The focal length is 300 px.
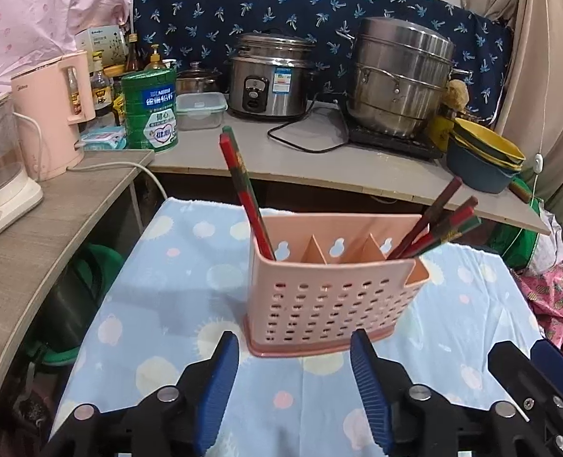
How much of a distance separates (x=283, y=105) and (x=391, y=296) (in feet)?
2.257

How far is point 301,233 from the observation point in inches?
11.04

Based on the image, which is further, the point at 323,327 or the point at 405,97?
the point at 405,97

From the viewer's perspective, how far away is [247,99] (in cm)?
78.2

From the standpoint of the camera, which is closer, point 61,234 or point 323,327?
point 323,327

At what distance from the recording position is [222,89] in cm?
96.8

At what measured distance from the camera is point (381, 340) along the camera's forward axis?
1.088 ft

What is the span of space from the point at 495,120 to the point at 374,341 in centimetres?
104.1

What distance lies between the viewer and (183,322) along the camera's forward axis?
32.0cm

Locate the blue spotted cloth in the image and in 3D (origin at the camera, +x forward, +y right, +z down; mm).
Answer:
(176, 283), at (363, -136, 69)

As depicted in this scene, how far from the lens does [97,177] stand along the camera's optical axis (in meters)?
0.489

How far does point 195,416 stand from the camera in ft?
0.225

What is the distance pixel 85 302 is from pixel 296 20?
1059mm

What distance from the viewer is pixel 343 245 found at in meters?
0.303

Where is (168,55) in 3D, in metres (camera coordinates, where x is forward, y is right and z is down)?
(0.983, -0.448, -0.696)

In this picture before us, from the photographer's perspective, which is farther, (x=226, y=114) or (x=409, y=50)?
(x=226, y=114)

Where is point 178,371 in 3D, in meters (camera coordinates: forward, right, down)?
(0.271, -0.110, 0.146)

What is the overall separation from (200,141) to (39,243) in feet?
1.480
